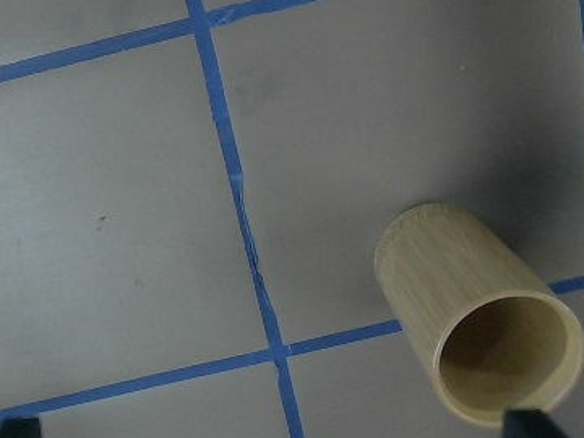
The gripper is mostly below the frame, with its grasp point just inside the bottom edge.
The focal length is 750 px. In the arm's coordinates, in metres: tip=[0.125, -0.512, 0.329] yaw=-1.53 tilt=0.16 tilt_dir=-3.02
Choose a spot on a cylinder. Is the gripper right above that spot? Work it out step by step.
Cylinder: pixel (497, 344)
Spot straight below the gripper: (222, 120)
Error right in the picture ≈ 0.167 m
Error up in the picture ≈ -0.134 m
Picture right, in the arm's axes = (cos(yaw), sin(yaw)) = (cos(-1.53), sin(-1.53)) = (0.041, -0.999)
Picture up, in the arm's axes = (-sin(yaw), cos(yaw)) = (0.999, 0.041)
Move = error right · picture right + error up · picture up = 0.167 · (0.041, -0.999) + (-0.134) · (0.999, 0.041) = (-0.127, -0.172) m
Goal = tip + move = (0.125, -0.512) + (-0.127, -0.172) = (-0.002, -0.684) m
Distance to move = √((-0.127)² + (-0.172)²) = 0.214 m
Lined up (within 0.02 m)? 0.214 ≥ 0.02, so no
